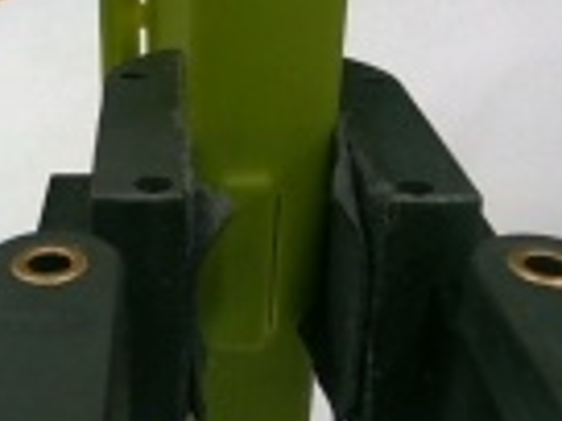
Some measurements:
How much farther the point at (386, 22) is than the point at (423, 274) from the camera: 0.389m.
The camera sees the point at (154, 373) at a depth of 0.084m.
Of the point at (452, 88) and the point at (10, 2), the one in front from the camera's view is the point at (452, 88).
